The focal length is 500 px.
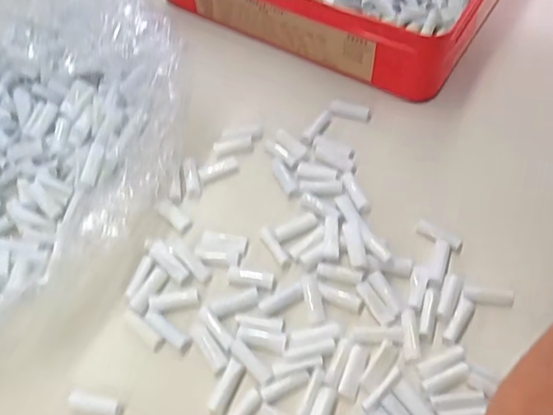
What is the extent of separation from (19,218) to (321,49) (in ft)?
0.74

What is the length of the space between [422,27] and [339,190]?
148 millimetres

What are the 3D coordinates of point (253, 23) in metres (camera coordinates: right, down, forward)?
(-0.017, -0.139, 0.375)

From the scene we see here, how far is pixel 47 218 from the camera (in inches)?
11.79

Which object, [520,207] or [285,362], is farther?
[520,207]

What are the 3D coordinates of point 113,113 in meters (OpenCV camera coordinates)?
(-0.103, -0.059, 0.314)

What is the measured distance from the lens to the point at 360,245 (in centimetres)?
27.9

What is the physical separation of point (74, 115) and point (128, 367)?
16.9 cm

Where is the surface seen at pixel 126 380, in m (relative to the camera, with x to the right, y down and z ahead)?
(-0.077, 0.088, 0.256)

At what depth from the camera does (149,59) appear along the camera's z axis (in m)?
0.31

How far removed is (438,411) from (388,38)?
21.7cm

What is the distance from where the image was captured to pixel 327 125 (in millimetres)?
336

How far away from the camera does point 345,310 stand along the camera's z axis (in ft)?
0.88

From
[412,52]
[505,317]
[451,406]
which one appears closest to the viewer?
[451,406]

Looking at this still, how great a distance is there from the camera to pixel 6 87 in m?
0.34

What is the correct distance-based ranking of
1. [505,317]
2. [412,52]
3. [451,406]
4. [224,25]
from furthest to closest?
[224,25] > [412,52] > [505,317] > [451,406]

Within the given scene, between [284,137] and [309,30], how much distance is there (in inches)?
3.23

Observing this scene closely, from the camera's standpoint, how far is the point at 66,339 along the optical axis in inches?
10.26

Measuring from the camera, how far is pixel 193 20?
40.5 centimetres

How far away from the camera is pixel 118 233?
0.871ft

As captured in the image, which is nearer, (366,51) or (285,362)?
(285,362)

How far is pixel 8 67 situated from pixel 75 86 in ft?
0.18

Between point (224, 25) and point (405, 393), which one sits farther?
point (224, 25)
